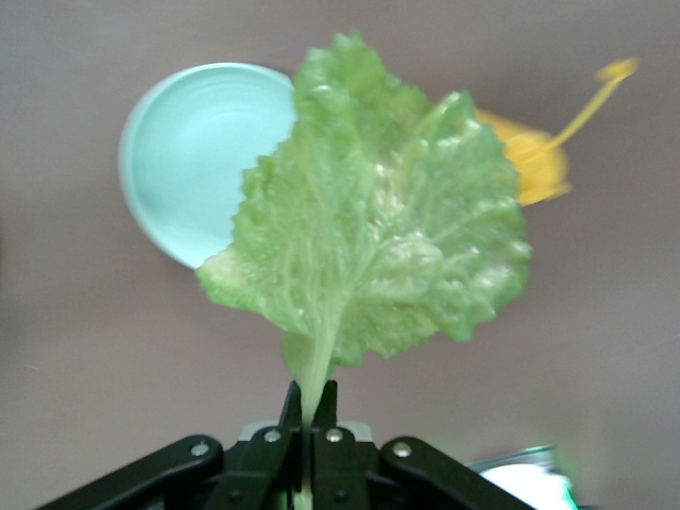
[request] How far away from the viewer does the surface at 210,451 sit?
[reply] 11.0 cm
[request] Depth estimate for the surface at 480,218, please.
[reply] 15.3 cm
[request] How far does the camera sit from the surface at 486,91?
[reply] 37.7 cm
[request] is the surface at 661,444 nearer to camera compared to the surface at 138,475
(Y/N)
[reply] N
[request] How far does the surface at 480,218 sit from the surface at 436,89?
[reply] 26.2 cm
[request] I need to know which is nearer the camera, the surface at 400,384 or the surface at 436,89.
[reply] the surface at 436,89
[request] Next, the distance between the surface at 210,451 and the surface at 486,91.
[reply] 37.5 cm
